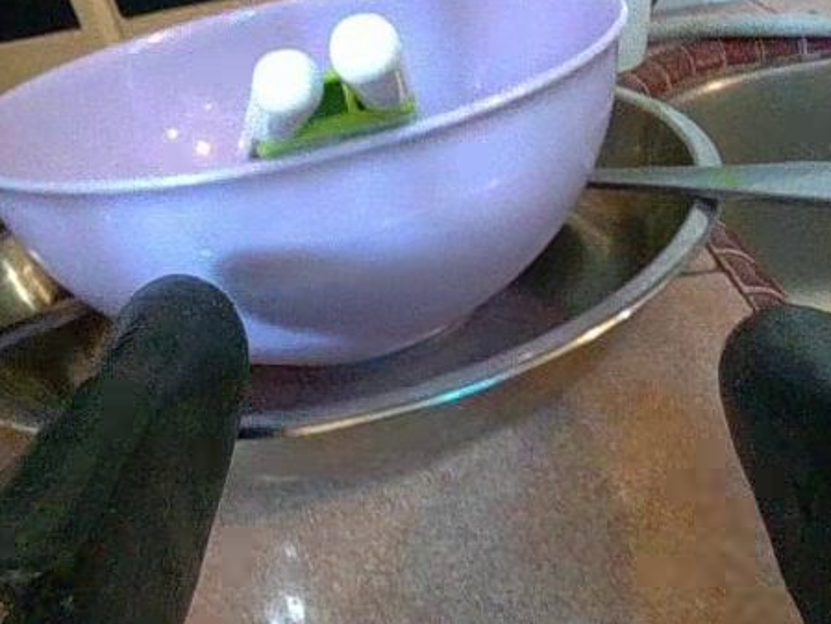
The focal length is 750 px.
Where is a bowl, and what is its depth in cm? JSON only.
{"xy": [352, 247], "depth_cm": 12.0}
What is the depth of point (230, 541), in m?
0.138
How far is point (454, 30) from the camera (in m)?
0.208
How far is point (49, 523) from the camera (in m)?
0.058
